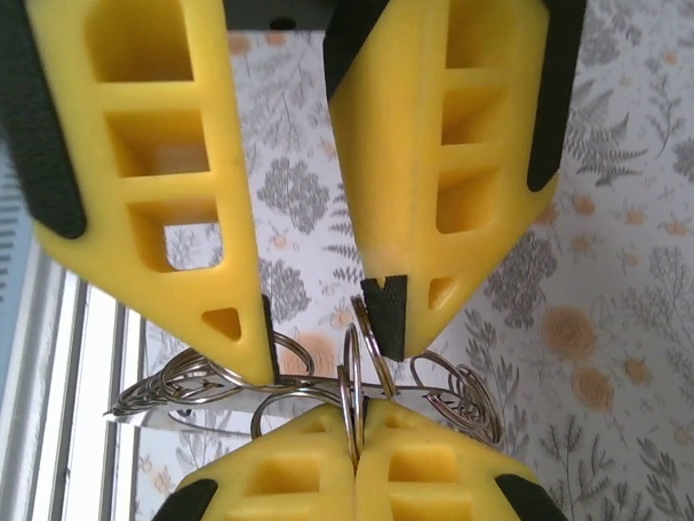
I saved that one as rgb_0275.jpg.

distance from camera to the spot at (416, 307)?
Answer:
around 72 millimetres
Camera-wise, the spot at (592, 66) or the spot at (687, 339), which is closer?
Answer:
the spot at (687, 339)
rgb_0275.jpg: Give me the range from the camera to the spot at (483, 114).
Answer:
around 68 millimetres
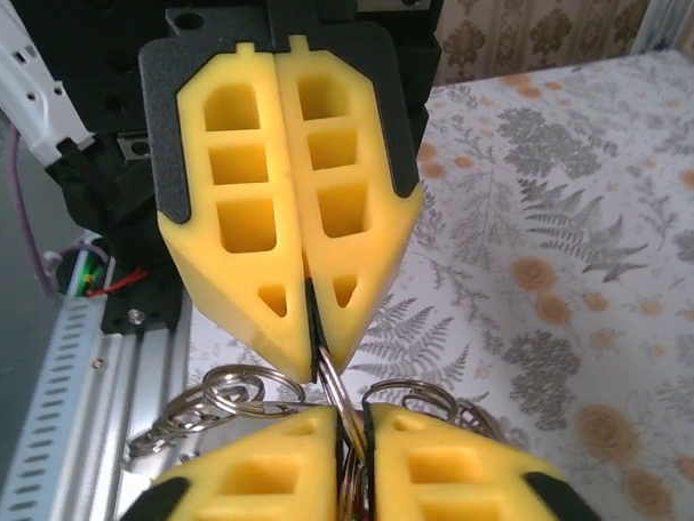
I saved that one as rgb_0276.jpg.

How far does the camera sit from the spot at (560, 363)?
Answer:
around 356 millimetres
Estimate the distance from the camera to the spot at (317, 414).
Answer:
around 84 millimetres
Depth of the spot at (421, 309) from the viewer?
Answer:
around 401 millimetres
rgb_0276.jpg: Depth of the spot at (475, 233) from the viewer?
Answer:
around 455 millimetres
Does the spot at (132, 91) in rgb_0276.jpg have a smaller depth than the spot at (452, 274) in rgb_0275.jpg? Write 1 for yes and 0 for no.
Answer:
0
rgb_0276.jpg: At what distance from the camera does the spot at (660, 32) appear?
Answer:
around 701 millimetres
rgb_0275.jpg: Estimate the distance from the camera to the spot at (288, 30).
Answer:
around 107 millimetres
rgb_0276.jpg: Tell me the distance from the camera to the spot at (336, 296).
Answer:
around 86 millimetres
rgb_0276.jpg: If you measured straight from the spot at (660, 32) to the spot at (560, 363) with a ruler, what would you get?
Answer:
around 655 millimetres
